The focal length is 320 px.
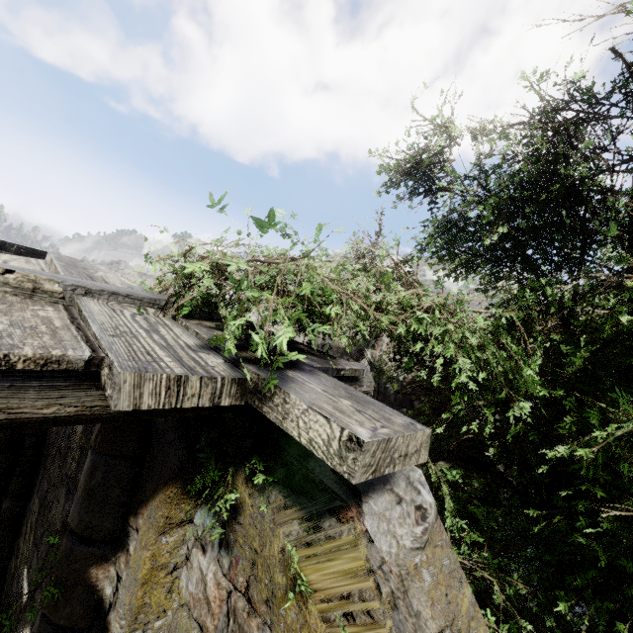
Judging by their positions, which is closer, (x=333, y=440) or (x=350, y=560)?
(x=333, y=440)

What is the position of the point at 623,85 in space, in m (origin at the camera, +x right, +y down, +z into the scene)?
(3.01, -2.27, 3.11)

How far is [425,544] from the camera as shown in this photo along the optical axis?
1780 mm

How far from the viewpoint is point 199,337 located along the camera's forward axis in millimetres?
2023

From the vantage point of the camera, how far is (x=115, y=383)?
1122mm

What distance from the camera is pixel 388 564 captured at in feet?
5.65

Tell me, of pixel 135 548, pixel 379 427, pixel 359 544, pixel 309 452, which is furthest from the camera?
pixel 135 548

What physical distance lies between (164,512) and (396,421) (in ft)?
6.41

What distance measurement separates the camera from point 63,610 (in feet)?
8.05

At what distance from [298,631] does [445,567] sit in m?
0.90

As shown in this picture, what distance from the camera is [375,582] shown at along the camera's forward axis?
1610 mm

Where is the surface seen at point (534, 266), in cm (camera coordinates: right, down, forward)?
(299, -69, 434)

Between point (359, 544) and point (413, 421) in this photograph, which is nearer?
point (413, 421)

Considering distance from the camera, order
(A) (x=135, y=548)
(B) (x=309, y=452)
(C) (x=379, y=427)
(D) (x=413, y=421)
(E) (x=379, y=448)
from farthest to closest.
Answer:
(A) (x=135, y=548), (B) (x=309, y=452), (D) (x=413, y=421), (C) (x=379, y=427), (E) (x=379, y=448)

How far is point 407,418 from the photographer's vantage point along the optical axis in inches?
60.0

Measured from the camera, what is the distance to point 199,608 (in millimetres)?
2369

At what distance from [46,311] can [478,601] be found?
5329 mm

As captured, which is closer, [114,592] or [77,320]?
[77,320]

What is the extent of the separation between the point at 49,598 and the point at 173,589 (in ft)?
2.95

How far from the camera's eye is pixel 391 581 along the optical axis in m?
1.57

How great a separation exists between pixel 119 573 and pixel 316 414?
8.23ft

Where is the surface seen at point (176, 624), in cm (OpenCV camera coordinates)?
(-108, 239, 245)

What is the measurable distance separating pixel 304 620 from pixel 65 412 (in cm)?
168
